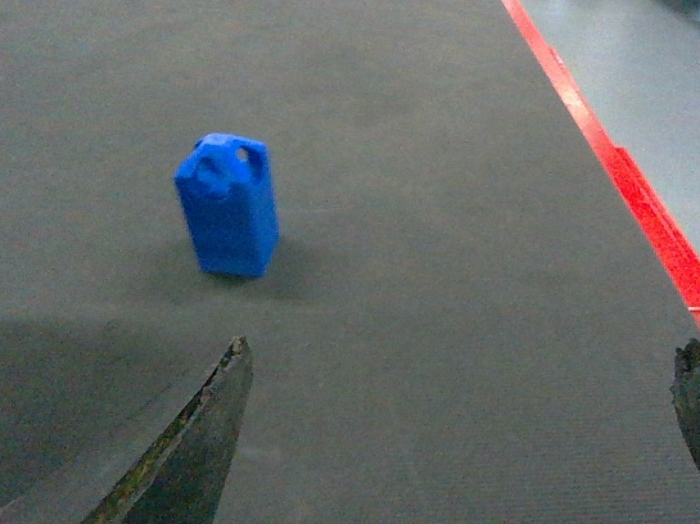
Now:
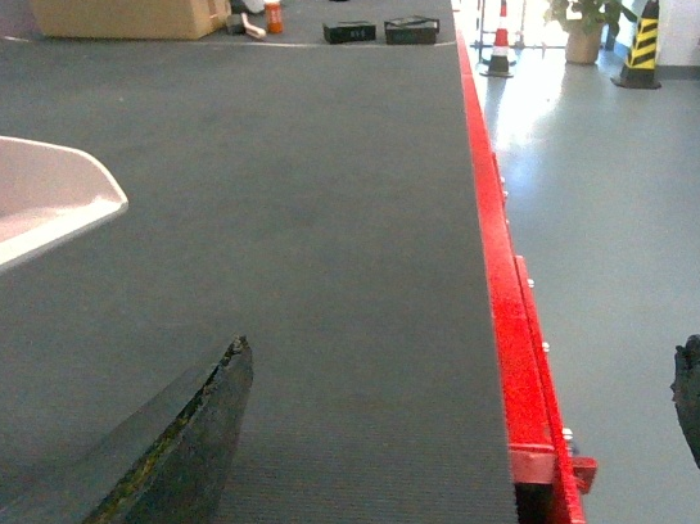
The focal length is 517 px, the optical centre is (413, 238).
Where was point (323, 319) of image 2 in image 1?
[471, 203]
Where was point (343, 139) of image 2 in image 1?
[391, 26]
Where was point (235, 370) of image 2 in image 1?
on the gripper
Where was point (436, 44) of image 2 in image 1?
out of view
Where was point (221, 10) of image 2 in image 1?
out of view
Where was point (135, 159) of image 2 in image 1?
[171, 38]
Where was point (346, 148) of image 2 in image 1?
[399, 35]
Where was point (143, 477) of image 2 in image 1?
on the gripper
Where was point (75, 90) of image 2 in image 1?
out of view
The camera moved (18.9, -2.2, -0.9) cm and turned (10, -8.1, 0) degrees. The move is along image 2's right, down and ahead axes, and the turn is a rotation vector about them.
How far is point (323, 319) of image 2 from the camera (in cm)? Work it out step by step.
Same point in image 1: (471, 203)
Lens distortion: small
With the camera's turn undone = (471, 203) rotated by (-10, 8.1, 0) degrees = (547, 294)
Disparity in x = 547 - 323 = 224 px
Pixels from centre = 547 - 413 = 134 px
Depth = (focal length × move right - pixels from centre × move ahead) / disparity = (517 × 18.9 - 134 × (-0.9)) / 224 = (9771.3 - (-120.6)) / 224 = 9891.9 / 224 = 44.2 cm
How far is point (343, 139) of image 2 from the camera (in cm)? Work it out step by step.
Same point in image 1: (391, 26)
Lens distortion: small
With the camera's turn undone = (391, 26) rotated by (-10, 8.1, 0) degrees = (464, 125)
Disparity in x = 464 - 343 = 121 px
Pixels from centre = 464 - 413 = 51 px
Depth = (focal length × move right - pixels from centre × move ahead) / disparity = (517 × 18.9 - 51 × (-0.9)) / 121 = (9771.3 - (-45.9)) / 121 = 9817.2 / 121 = 81.1 cm
